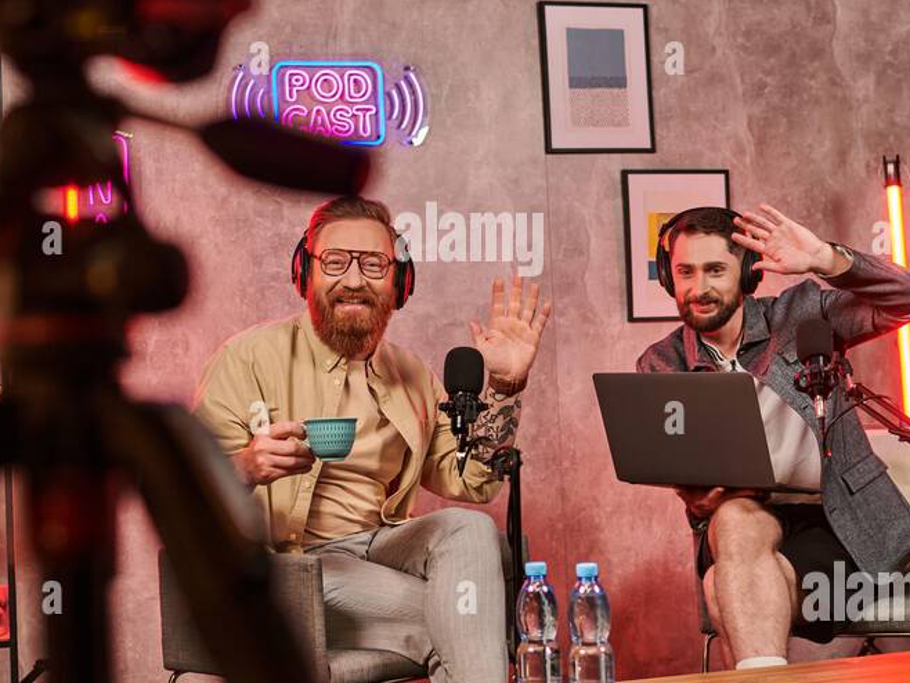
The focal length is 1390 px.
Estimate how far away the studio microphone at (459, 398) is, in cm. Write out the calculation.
Edges: (463, 345), (459, 465)
Physical span across the view ≈ 28.7 cm
Span in pixels = √((463 - 459)² + (465 - 345)²) = 120 px
Depth = focal length · physical span / span in pixels = 1390 · 28.7 / 120 = 332.4 cm
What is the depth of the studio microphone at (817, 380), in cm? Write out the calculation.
Edges: (809, 320), (826, 456)
Physical span across the view ≈ 33.5 cm
Span in pixels = √((826 - 809)² + (456 - 320)²) = 137 px
Depth = focal length · physical span / span in pixels = 1390 · 33.5 / 137 = 339.9 cm
